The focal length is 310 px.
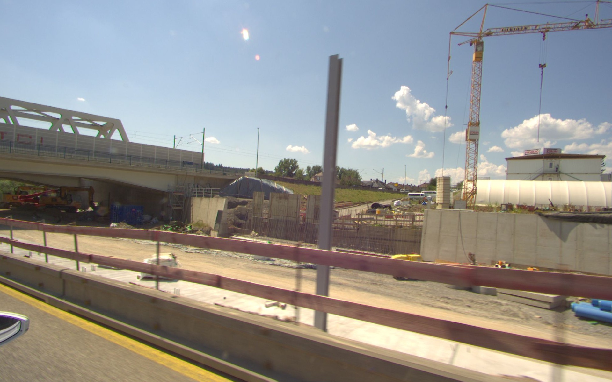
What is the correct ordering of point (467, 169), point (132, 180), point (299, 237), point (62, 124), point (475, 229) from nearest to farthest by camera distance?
point (475, 229), point (299, 237), point (467, 169), point (132, 180), point (62, 124)

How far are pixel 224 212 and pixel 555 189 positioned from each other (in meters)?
48.0

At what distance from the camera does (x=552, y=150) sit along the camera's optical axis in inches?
2504

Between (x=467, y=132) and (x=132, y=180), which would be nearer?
(x=467, y=132)

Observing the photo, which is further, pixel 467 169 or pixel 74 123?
pixel 74 123

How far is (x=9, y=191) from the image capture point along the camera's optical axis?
2116 inches

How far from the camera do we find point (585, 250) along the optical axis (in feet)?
67.0

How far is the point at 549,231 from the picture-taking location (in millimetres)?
21612

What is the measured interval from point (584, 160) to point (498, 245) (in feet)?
173

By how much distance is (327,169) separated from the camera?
6638 mm

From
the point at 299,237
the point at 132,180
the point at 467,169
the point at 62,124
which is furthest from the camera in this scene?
the point at 62,124

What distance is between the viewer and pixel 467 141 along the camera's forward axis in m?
39.2

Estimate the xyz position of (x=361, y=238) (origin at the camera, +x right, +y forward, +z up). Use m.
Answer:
(5.64, 31.90, -4.05)

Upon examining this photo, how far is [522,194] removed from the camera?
48388mm

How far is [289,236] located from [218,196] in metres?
16.1

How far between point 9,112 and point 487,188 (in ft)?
258

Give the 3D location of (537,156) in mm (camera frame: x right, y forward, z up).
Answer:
(46172, 62611, 7810)

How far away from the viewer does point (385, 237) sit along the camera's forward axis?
30.8 metres

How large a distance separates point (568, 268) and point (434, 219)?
8794 mm

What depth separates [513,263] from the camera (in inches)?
873

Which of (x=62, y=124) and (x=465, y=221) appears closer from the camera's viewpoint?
(x=465, y=221)

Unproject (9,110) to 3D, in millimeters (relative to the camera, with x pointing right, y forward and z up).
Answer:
(-47825, 50365, 13386)

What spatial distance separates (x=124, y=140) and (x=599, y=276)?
61953 millimetres
